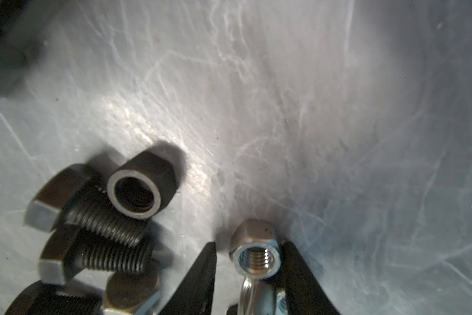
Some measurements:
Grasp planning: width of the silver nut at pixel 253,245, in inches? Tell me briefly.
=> Around 0.9 in across.
